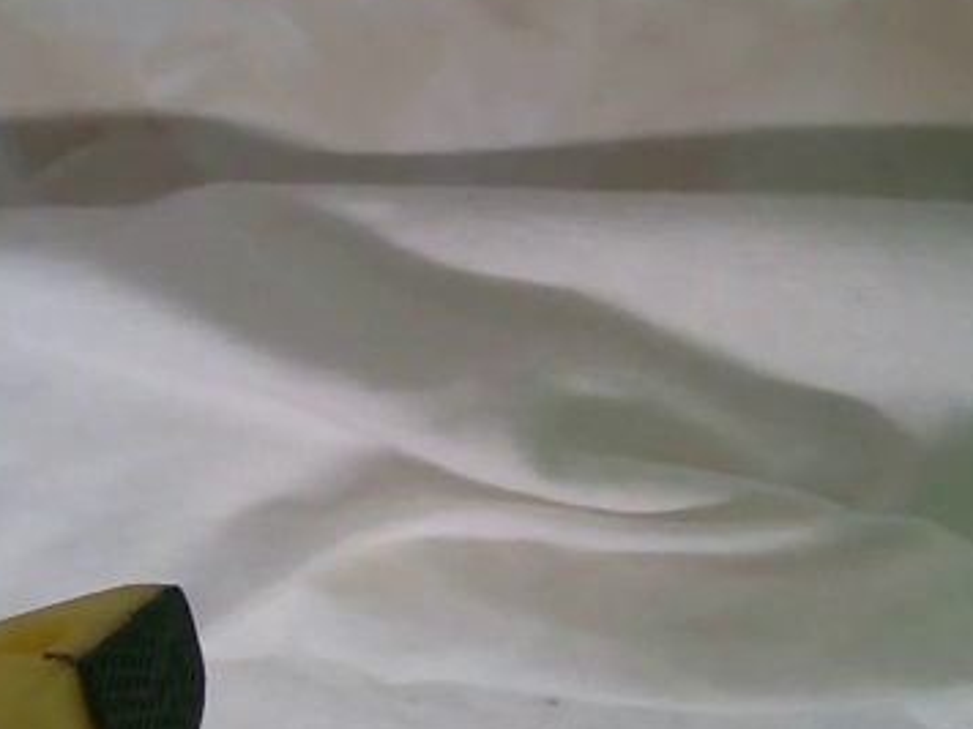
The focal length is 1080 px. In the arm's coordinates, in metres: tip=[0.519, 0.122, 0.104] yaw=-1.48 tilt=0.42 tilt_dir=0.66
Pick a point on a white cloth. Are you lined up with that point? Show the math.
White cloth: at (687, 460)
Going straight down, the gripper lands at: (723, 392)
Offset right in the picture: about -0.005 m
Offset up in the picture: about -0.013 m
Picture right, in the arm's axes = (cos(yaw), sin(yaw)) = (cos(-1.48), sin(-1.48)) = (0.091, -0.996)
Picture up, in the arm's axes = (-sin(yaw), cos(yaw)) = (0.996, 0.091)
Move = offset right * picture right + offset up * picture up = -0.005 * (0.091, -0.996) + (-0.013) * (0.996, 0.091) = (-0.013, 0.004) m
New position = tip + move = (0.519, 0.122) + (-0.013, 0.004) = (0.506, 0.126) m
Distance to move = sqrt((-0.013)^2 + 0.004^2) = 0.014 m
Lined up (within 0.02 m)? 0.014 < 0.02, so yes
